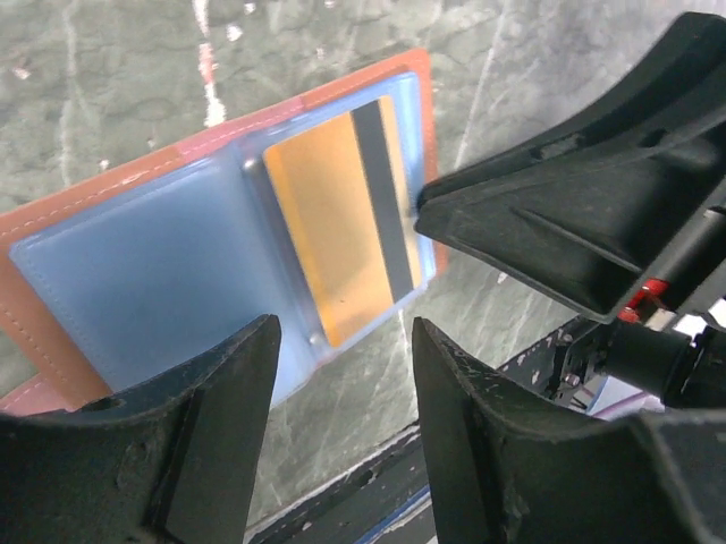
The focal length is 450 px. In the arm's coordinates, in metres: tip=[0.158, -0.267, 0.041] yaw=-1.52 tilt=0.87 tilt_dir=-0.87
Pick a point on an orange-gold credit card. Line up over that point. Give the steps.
Orange-gold credit card: at (329, 238)
Spot straight below the gripper: (317, 305)
Gap right in the picture ≈ 0.005 m
Gap up in the picture ≈ 0.025 m
Picture right, in the arm's axes = (cos(yaw), sin(yaw)) = (cos(-1.52), sin(-1.52)) = (0.051, -0.999)
Picture up, in the arm's axes = (-sin(yaw), cos(yaw)) = (0.999, 0.051)
Move = gap right × picture right + gap up × picture up = 0.005 × (0.051, -0.999) + 0.025 × (0.999, 0.051) = (0.025, -0.004) m
Target = tip + move = (0.158, -0.267) + (0.025, -0.004) = (0.183, -0.271) m
Length of the move = √(0.025² + (-0.004)²) = 0.025 m
Lined up before moving (within 0.02 m)? 0.025 ≥ 0.02, so no
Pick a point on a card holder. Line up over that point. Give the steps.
Card holder: at (126, 272)
Spot straight below the gripper: (317, 305)
Gap right in the picture ≈ -0.062 m
Gap up in the picture ≈ 0.029 m
Picture right, in the arm's axes = (cos(yaw), sin(yaw)) = (cos(-1.52), sin(-1.52)) = (0.051, -0.999)
Picture up, in the arm's axes = (-sin(yaw), cos(yaw)) = (0.999, 0.051)
Move = gap right × picture right + gap up × picture up = -0.062 × (0.051, -0.999) + 0.029 × (0.999, 0.051) = (0.026, 0.063) m
Target = tip + move = (0.158, -0.267) + (0.026, 0.063) = (0.184, -0.204) m
Length of the move = √(0.026² + 0.063²) = 0.068 m
Lined up before moving (within 0.02 m)? 0.068 ≥ 0.02, so no
